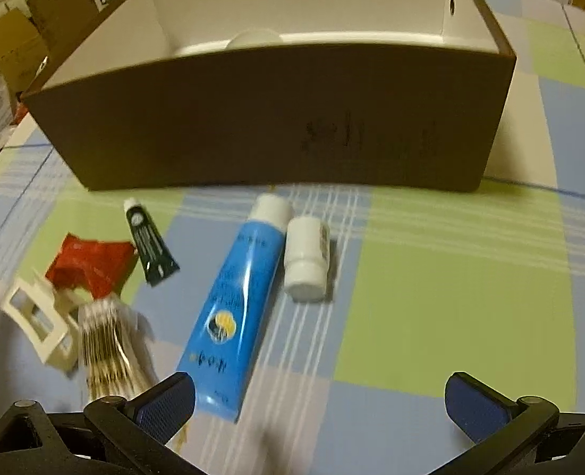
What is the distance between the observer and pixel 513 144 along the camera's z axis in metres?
0.297

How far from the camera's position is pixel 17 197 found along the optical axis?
364 millimetres

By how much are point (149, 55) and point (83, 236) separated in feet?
0.795

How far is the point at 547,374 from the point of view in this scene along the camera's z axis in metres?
0.191

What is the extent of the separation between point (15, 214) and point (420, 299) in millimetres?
396

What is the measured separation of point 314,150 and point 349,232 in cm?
6.1

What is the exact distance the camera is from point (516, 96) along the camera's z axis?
333 millimetres

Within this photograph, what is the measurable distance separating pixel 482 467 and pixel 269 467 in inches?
6.41

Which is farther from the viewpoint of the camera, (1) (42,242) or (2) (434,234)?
(1) (42,242)

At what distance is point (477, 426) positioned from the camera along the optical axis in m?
0.104

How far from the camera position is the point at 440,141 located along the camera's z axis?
0.239 meters

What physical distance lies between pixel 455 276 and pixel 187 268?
0.594 feet

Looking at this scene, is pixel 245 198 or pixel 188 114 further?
pixel 245 198

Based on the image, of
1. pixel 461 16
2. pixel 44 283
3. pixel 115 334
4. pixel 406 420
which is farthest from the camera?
pixel 461 16

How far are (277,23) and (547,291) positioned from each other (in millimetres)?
399

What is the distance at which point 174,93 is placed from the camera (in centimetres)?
23.6

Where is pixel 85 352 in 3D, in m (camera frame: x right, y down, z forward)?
(-0.131, 0.068, 0.218)

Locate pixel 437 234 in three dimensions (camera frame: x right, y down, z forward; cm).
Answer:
(9.8, -0.3, 25.8)

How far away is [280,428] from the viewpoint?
0.658 feet

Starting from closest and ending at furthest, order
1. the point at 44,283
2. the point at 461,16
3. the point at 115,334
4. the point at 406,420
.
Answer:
1. the point at 406,420
2. the point at 115,334
3. the point at 44,283
4. the point at 461,16

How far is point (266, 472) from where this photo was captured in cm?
18.6

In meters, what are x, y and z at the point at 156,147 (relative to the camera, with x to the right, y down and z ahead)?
(-0.102, -0.069, 0.282)

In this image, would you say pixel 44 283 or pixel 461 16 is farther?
pixel 461 16
